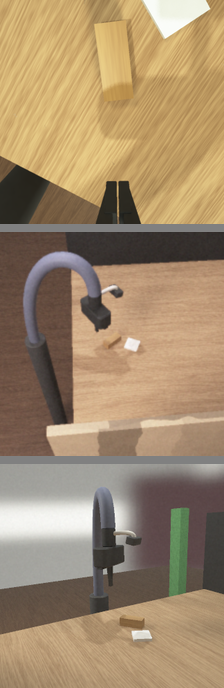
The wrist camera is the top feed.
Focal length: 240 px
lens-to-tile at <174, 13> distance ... 0.250 metres
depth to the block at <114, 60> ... 0.242 metres
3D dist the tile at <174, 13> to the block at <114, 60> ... 0.082 metres
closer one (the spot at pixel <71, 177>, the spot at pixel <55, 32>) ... the spot at pixel <55, 32>
